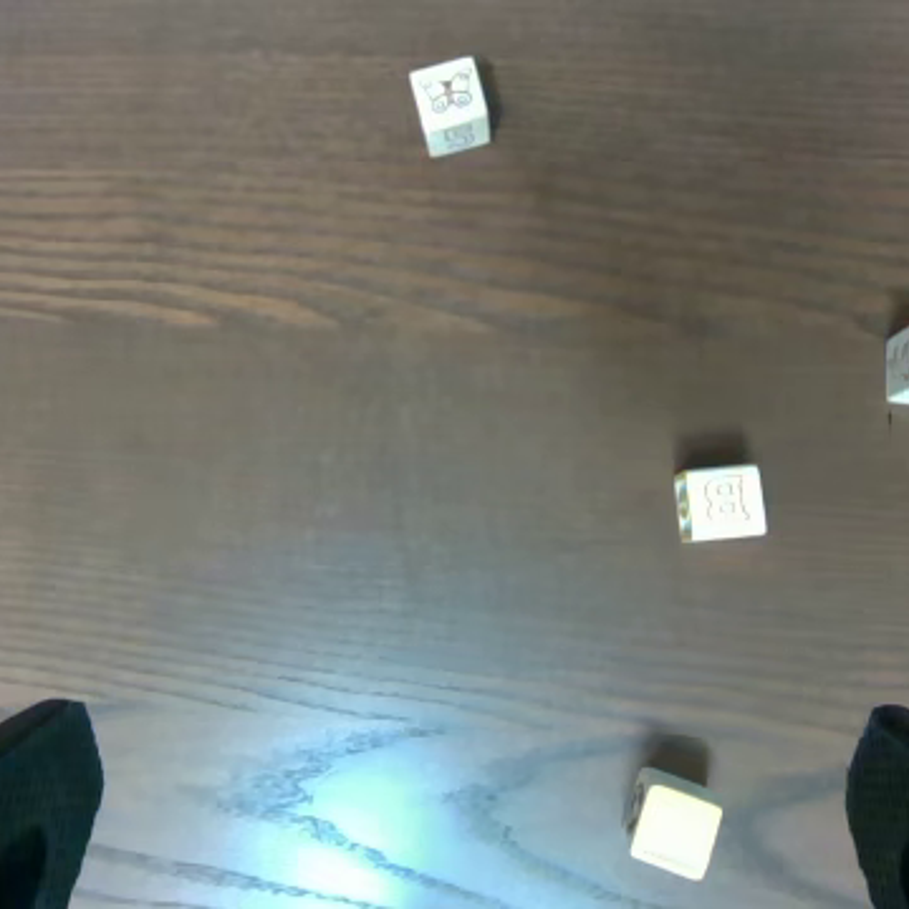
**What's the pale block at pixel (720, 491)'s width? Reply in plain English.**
To fit around the pale block at pixel (720, 491), the fingers should spread 0.035 meters.

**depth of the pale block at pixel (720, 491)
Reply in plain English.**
In this image, the depth of the pale block at pixel (720, 491) is roughly 0.340 meters.

